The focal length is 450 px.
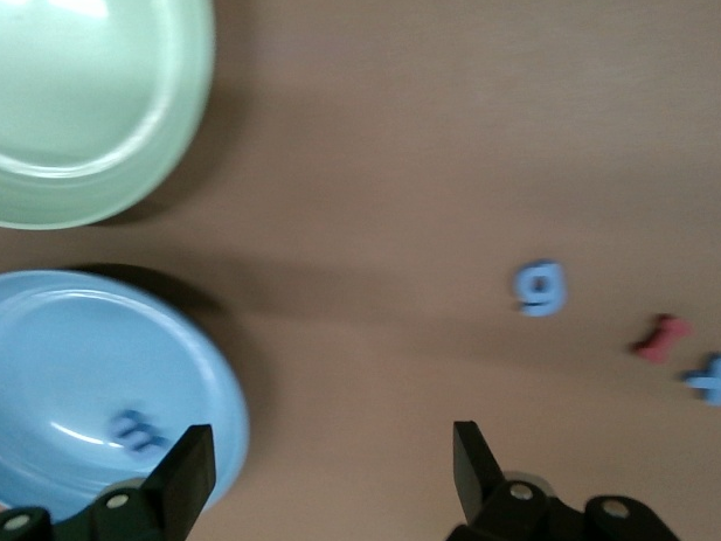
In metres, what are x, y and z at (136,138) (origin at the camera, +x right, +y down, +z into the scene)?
(-0.114, -0.067, 0.228)

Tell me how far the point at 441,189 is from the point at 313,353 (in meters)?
0.126

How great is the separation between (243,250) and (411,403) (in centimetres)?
14.5

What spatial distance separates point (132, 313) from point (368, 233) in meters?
0.146

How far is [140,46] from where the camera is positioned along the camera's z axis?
215mm

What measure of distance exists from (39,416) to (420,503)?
0.867ft

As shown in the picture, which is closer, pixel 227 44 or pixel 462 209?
pixel 227 44

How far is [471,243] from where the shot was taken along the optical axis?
10.14 inches

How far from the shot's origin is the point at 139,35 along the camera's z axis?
0.702ft

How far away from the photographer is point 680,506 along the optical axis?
0.331m

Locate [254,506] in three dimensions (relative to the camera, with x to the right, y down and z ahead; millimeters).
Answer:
(-78, 172, 329)

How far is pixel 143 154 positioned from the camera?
228mm

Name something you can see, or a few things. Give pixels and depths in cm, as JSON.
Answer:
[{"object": "blue plate", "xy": [59, 372], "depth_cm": 28.1}, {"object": "blue letter", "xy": [136, 429], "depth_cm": 29.2}]

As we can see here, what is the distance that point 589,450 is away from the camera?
0.311 m

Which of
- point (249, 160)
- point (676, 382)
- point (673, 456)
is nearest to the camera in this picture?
point (249, 160)

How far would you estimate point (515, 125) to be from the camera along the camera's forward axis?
0.235 metres

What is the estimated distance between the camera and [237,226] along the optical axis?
254mm

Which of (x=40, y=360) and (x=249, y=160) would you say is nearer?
(x=249, y=160)
